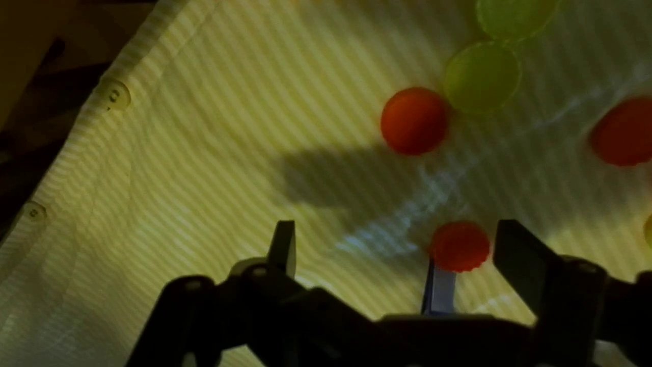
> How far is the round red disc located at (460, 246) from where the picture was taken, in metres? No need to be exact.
0.21 m.
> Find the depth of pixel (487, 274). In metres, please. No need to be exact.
0.22 m.
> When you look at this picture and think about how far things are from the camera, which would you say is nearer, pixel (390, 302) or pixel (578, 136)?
Pixel (578, 136).
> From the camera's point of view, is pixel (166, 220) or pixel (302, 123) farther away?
Pixel (166, 220).
